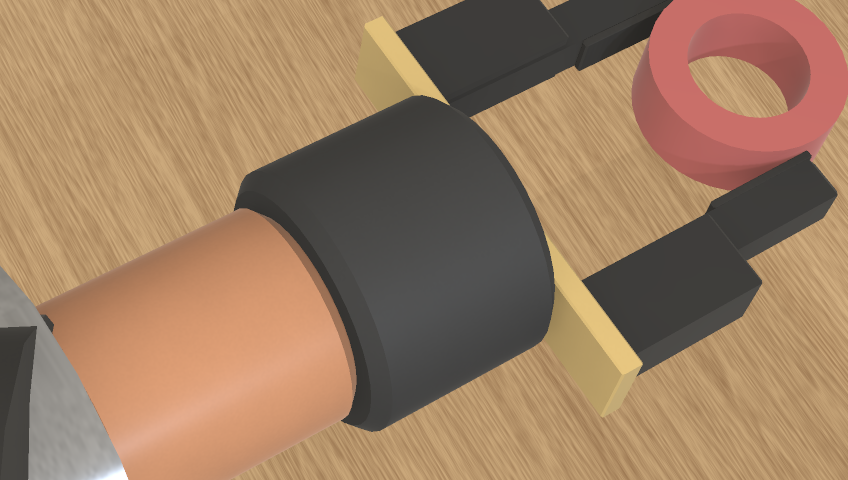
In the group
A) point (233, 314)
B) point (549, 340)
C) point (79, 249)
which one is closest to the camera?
point (233, 314)

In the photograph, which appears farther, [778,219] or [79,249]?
[79,249]

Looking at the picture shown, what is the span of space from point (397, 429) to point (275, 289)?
1148mm

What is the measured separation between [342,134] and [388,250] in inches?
1.49

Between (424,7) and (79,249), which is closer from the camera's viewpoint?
(79,249)

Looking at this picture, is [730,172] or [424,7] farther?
[424,7]

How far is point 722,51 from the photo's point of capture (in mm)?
511

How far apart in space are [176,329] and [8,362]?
0.047 meters

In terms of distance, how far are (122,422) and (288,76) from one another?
52.19 inches

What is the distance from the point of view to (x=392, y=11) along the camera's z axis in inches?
68.80

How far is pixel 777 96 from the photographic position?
5.609 feet

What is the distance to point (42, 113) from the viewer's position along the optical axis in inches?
66.67

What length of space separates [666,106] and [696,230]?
0.118ft

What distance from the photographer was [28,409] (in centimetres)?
38.1

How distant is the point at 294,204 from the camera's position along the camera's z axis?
426 mm

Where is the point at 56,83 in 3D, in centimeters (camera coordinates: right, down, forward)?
(-32.4, -13.8, 170.8)

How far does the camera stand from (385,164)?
43.2cm

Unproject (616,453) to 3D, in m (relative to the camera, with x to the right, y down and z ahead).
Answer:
(0.154, 0.171, 1.551)

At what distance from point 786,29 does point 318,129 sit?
1.207 metres

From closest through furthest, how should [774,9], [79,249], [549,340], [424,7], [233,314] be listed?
[233,314] < [549,340] < [774,9] < [79,249] < [424,7]

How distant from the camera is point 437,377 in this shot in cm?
43.6

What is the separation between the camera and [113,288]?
1.372 ft

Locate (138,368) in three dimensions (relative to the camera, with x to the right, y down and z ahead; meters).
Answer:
(-0.060, 0.027, 0.405)
